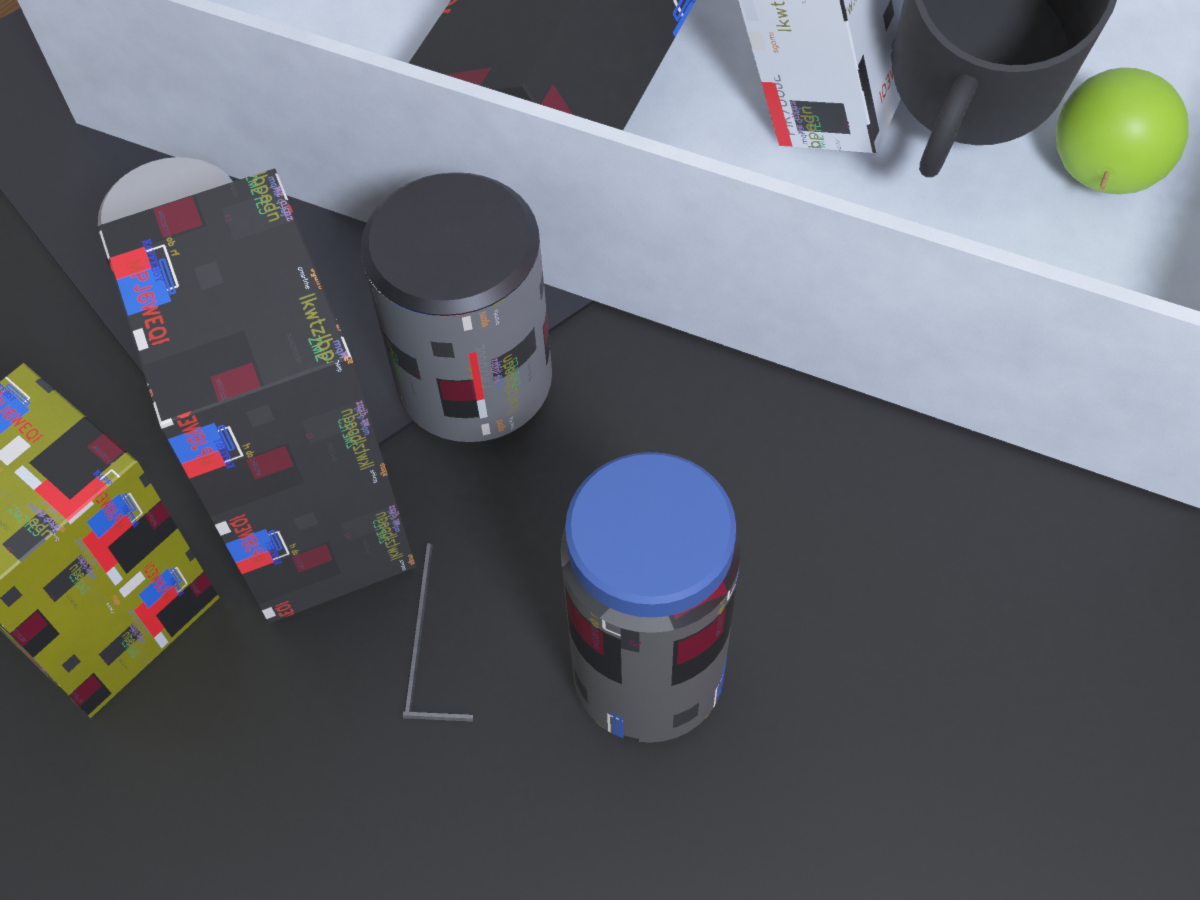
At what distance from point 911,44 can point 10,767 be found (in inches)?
19.83

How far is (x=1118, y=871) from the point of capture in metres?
0.578

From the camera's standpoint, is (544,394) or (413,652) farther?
(544,394)

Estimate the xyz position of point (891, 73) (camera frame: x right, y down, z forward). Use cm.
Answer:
(14.7, -18.9, 73.6)

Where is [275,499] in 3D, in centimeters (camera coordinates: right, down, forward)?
(-12.3, 1.9, 55.6)

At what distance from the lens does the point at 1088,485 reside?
0.664 metres

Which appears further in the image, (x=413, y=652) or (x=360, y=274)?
(x=360, y=274)

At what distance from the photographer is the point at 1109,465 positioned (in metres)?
0.655

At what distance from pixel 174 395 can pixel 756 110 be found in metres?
0.393

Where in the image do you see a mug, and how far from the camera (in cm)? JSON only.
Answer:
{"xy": [982, 83], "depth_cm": 64.2}

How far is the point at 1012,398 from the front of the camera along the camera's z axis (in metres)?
0.644

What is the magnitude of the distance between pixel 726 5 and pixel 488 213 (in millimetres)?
280

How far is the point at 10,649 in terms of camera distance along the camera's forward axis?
63.6cm

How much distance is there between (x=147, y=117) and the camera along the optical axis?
750 mm

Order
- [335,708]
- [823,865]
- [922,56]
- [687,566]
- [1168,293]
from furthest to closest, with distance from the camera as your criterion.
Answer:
1. [1168,293]
2. [922,56]
3. [335,708]
4. [823,865]
5. [687,566]

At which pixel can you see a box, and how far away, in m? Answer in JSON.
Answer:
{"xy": [258, 391], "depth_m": 0.497}

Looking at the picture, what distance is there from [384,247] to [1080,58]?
12.32 inches

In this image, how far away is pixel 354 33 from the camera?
31.85 inches

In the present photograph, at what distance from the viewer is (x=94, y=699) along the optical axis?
0.612m
